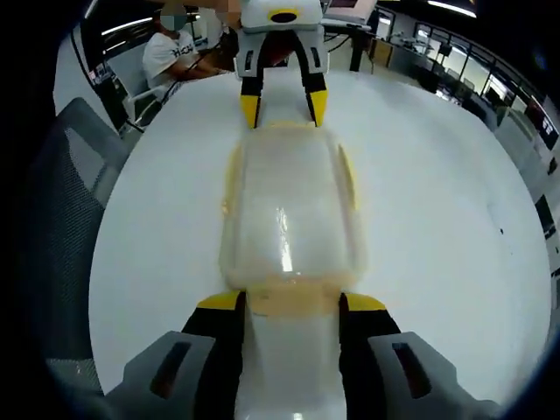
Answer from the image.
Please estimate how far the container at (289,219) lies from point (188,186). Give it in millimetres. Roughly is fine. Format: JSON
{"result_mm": 112}
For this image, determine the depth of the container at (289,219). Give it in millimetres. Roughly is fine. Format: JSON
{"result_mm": 153}
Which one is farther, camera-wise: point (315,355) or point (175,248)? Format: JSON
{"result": "point (175,248)"}
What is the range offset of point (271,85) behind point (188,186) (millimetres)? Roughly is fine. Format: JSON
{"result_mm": 126}
